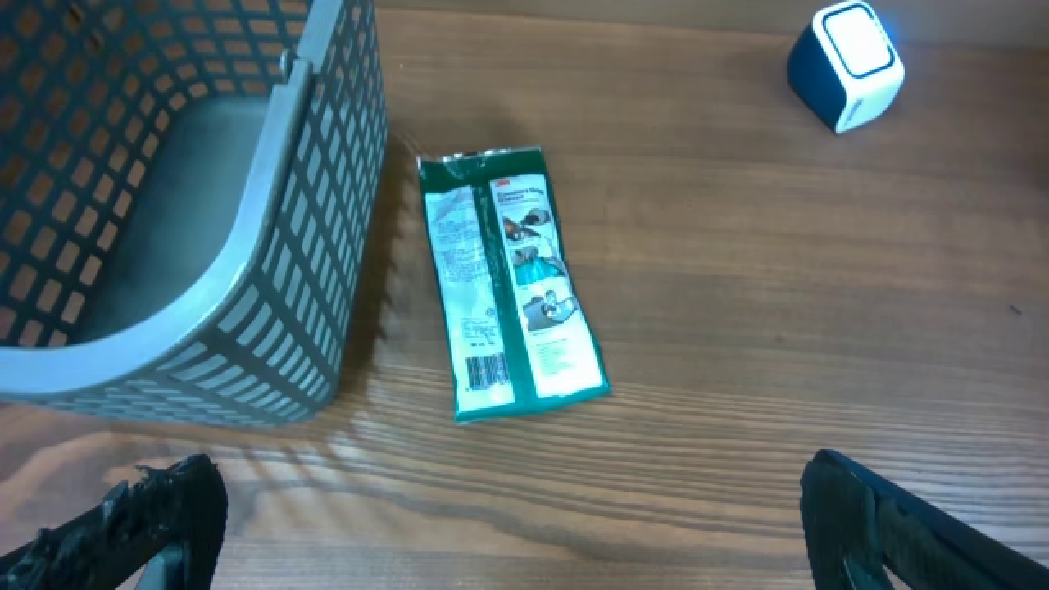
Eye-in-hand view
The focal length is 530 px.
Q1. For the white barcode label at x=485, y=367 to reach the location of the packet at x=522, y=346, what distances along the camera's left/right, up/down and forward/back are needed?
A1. 1.3 in to the right / 0.7 in up / 0.4 in forward.

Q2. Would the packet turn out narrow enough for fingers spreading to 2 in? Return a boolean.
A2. False

